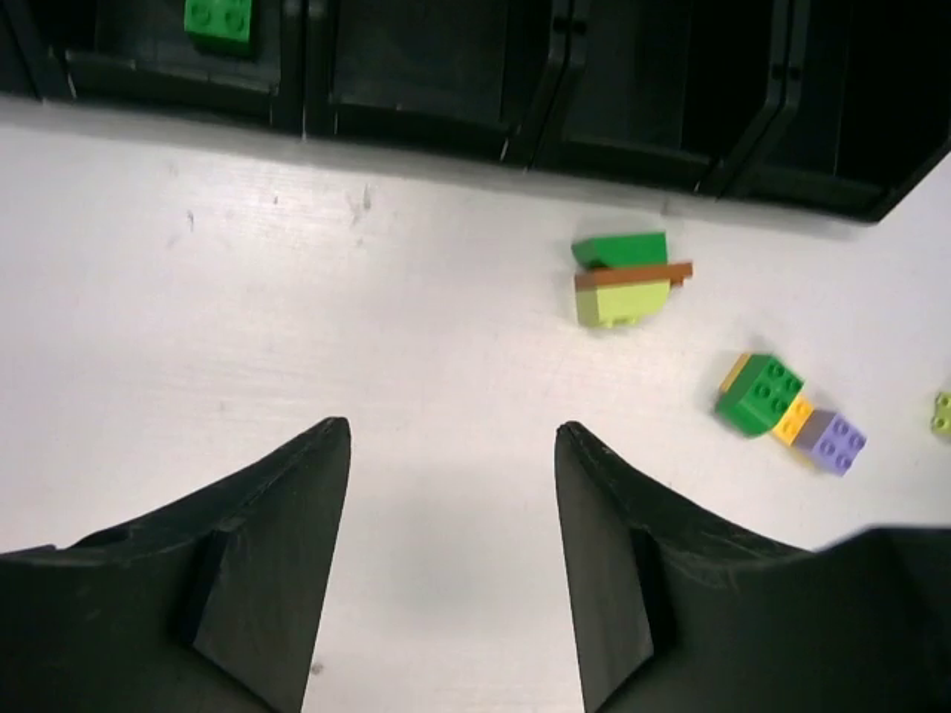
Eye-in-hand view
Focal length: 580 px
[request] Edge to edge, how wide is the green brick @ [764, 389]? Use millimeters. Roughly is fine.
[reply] 37mm
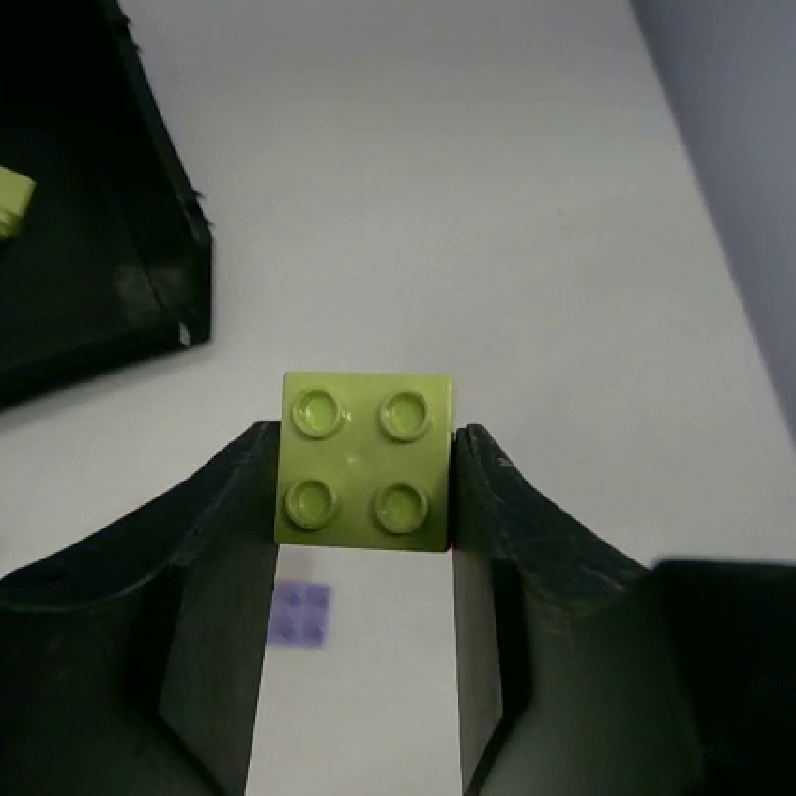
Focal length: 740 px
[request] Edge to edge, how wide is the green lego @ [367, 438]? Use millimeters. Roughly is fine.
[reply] 30mm
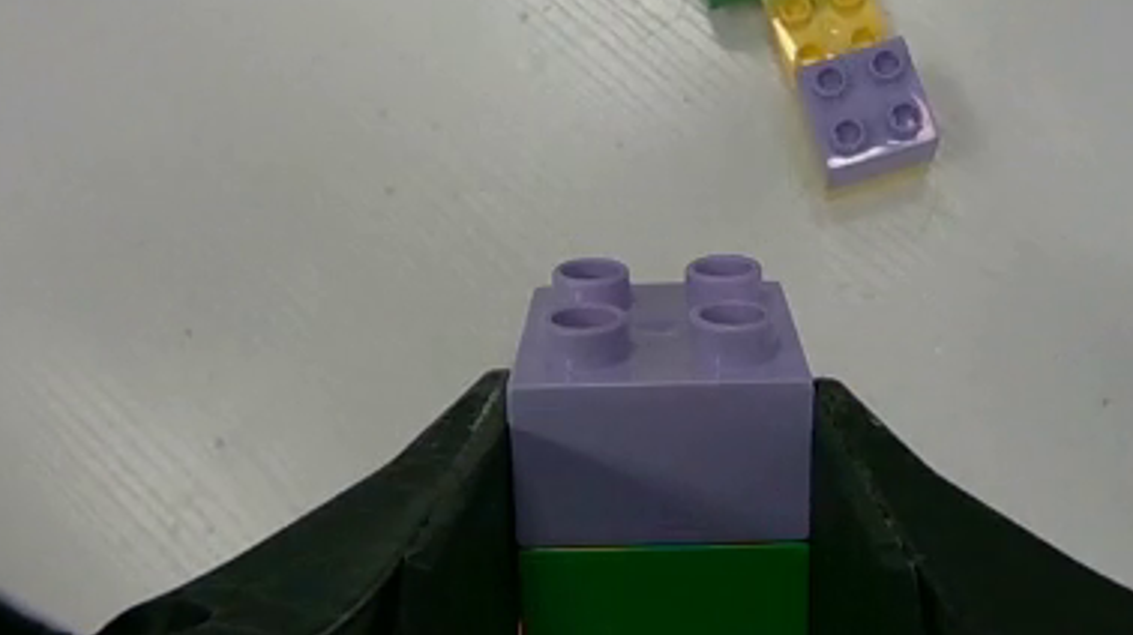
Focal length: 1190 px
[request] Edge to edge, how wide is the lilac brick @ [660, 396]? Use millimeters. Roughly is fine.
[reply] 31mm
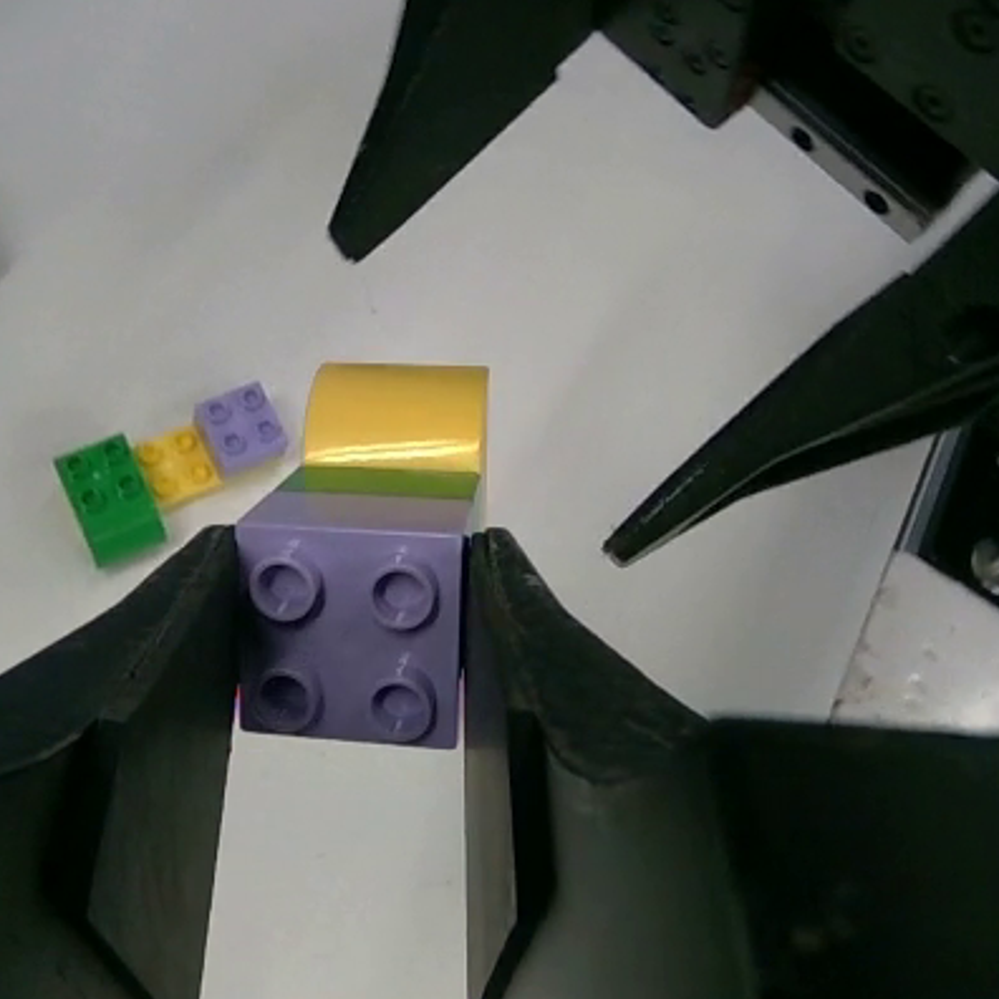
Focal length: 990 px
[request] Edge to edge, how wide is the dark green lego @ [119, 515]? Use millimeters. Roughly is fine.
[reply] 29mm
